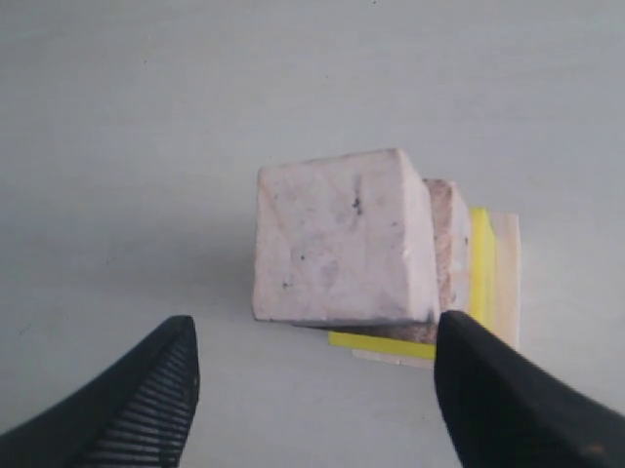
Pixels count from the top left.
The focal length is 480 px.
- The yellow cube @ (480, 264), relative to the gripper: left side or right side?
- Right
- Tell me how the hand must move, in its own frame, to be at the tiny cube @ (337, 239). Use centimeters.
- Right by 0.5 cm, up by 2.7 cm, forward by 0.5 cm
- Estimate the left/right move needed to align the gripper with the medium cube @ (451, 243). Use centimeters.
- Right by 4.1 cm
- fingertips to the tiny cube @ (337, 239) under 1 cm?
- No
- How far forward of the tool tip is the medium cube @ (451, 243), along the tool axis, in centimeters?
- Approx. 3.0 cm
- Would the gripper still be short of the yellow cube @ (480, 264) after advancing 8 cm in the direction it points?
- No
